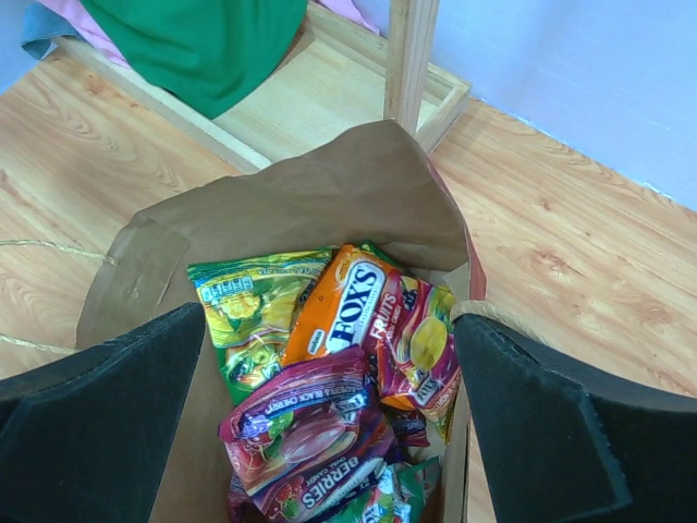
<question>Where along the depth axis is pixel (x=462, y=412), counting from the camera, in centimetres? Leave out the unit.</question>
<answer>32.9</answer>
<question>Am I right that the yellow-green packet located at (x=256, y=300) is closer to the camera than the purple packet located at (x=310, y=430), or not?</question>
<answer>No</answer>
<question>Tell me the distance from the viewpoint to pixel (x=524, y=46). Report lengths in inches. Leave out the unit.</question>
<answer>18.0</answer>
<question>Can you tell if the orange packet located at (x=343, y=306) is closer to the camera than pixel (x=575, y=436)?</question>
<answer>No</answer>
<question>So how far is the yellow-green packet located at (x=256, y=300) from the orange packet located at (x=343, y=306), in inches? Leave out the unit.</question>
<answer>2.9</answer>
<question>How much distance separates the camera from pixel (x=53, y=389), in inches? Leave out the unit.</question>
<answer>2.9</answer>
